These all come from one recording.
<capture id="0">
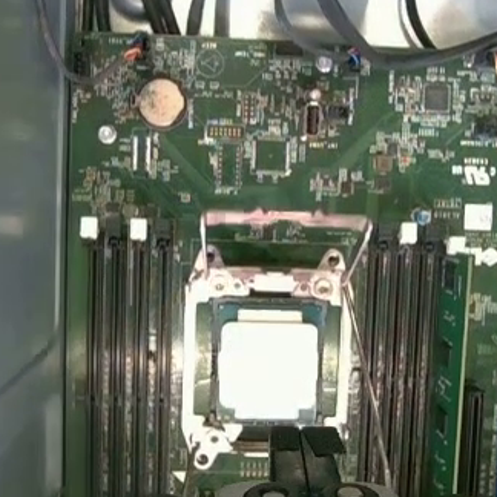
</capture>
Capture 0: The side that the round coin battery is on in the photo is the left.
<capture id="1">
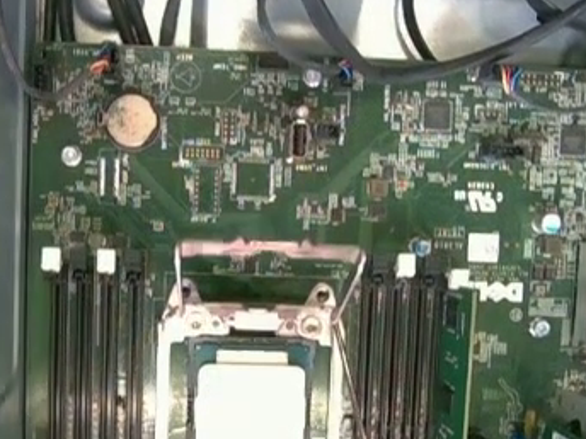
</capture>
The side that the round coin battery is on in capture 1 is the left.
